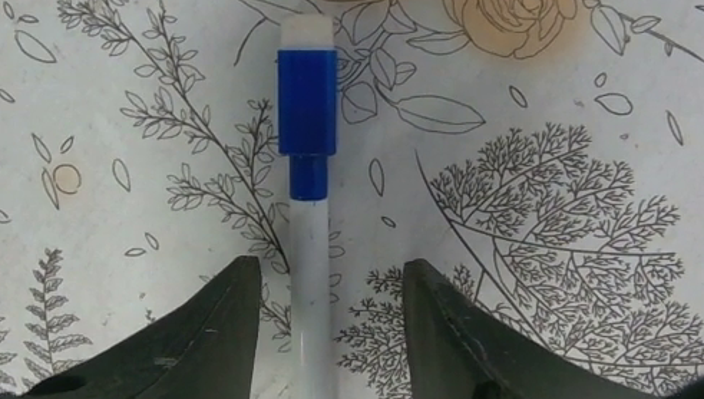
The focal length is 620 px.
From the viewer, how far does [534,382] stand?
7.6 centimetres

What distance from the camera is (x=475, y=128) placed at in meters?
0.146

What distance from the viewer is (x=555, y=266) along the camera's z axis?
15.2 centimetres

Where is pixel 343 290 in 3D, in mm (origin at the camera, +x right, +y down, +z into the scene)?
(-2, 23, 155)

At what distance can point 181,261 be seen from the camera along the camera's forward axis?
6.09 inches

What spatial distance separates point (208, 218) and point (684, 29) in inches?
4.66

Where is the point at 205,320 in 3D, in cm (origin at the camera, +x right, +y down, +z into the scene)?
(-2.4, 2.0, 10.0)

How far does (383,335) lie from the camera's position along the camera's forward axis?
157mm

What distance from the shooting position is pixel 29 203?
0.153 m

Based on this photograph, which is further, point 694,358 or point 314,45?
point 694,358

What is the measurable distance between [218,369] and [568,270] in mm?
94

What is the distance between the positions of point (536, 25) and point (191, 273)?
0.333 feet

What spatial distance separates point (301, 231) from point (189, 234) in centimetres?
3.0

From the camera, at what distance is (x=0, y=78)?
0.146m

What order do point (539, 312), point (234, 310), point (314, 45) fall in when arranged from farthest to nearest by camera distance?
point (539, 312)
point (314, 45)
point (234, 310)

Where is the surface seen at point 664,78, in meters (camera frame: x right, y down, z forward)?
(0.071, -0.028, 0.142)

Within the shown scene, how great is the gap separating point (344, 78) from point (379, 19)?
0.015 m

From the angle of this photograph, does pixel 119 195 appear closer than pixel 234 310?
No

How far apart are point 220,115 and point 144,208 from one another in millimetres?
30

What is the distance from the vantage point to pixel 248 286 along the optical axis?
12.8cm

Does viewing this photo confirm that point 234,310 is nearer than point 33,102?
Yes

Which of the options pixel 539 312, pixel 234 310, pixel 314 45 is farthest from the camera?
pixel 539 312

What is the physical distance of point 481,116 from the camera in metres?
0.145
